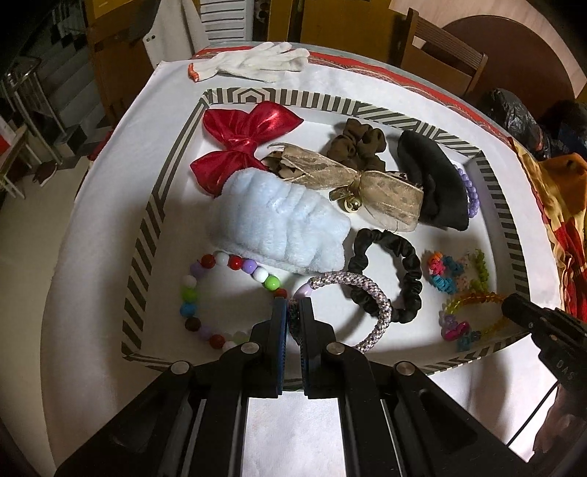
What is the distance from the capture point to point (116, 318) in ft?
0.397

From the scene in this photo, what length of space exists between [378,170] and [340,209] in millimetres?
46

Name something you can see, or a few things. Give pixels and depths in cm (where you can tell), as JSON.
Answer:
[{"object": "white glove", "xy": [256, 62], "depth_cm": 24.8}, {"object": "striped-rim tray", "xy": [154, 205], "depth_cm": 12.1}, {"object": "red bow", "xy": [241, 143], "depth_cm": 16.0}, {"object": "lilac braided bracelet", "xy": [383, 304]}, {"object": "multicoloured bead bracelet", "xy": [206, 289]}]

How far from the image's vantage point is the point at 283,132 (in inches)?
6.79

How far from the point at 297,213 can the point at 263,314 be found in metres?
0.066

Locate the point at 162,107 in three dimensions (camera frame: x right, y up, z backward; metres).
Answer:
(-0.163, 0.172, -0.205)

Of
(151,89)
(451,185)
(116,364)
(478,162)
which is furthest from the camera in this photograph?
(151,89)

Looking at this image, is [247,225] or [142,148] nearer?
[247,225]

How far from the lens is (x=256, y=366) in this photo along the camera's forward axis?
0.069m

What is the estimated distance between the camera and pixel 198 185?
0.165 meters

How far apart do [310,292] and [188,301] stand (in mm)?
77

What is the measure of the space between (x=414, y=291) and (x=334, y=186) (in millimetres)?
97

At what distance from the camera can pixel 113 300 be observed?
12.5cm

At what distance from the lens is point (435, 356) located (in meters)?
0.136

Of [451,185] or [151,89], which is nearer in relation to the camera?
[451,185]

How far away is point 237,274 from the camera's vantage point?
0.144 m

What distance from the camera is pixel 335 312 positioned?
0.143 metres

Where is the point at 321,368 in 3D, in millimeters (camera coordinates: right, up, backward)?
(9, -41, -69)
